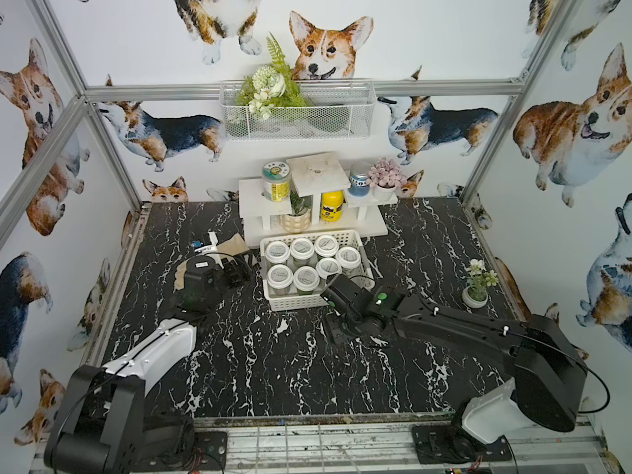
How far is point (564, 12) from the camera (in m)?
0.802
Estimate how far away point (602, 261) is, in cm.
75.7
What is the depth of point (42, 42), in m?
0.804
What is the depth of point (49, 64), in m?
0.830
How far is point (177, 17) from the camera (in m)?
0.821
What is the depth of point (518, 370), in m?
0.434
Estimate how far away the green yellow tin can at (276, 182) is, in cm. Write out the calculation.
Edge pixels: (276, 161), (276, 202)
Physical size ≈ 11.6 cm
Size in the image = 202 − 161 = 41 px
Focal length ≈ 350 px
Distance = focal length × physical size ÷ size in the image = 350 × 11.6 ÷ 41 = 99.0 cm
